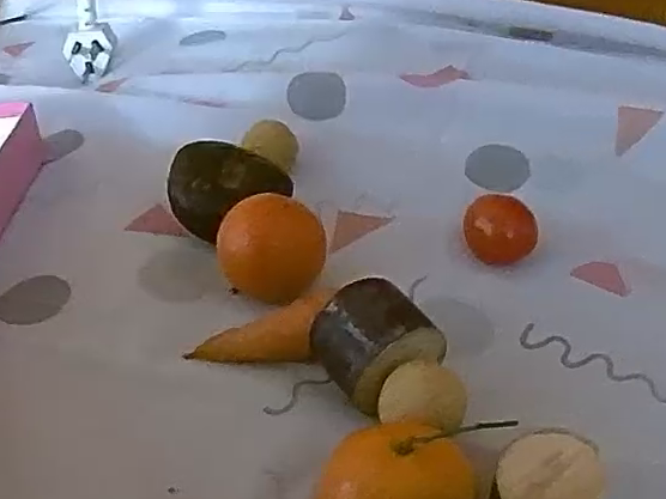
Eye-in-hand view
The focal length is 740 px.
### A mislabeled point sits on the small tomato seen at x=500, y=227 although it was supposed to mark the carrot. Is the mistake an offset to the left or right?
right

### Were this image turned on its side counterclockwise, would the dark cylinder seen at x=376, y=338 be shown below or above the carrot?
above

### If a caption for this image read 'the dark cylinder seen at x=376, y=338 is on the left, the small tomato seen at x=500, y=227 is on the right', would the caption contain an error?
no

### If you scatter-plot the objects' pixel coordinates on matplotlib's default y-up axes without inverting them, which of the carrot or the small tomato seen at x=500, y=227 is plotted higher?
the carrot

